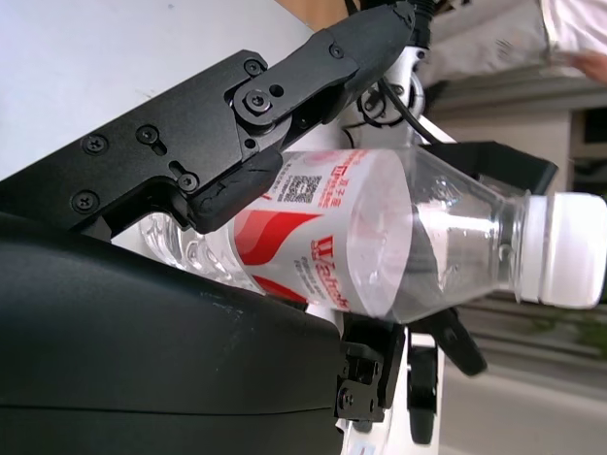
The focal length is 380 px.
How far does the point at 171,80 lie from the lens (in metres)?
0.183

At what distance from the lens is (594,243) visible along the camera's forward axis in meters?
0.091

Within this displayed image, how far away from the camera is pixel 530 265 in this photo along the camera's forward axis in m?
0.097

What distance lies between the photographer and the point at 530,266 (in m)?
0.097

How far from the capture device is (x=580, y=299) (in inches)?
3.67

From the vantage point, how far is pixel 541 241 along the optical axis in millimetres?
96

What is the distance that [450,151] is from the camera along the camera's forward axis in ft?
0.809
